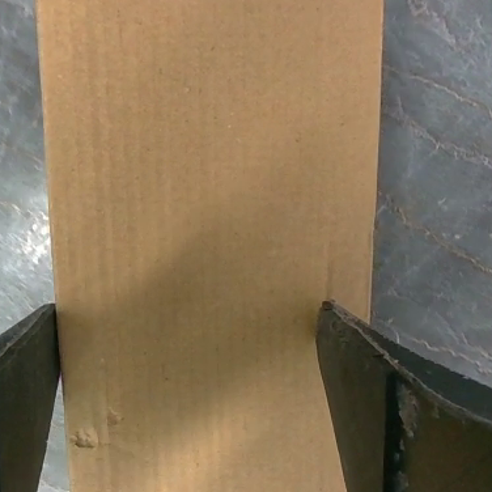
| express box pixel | (207, 241) |
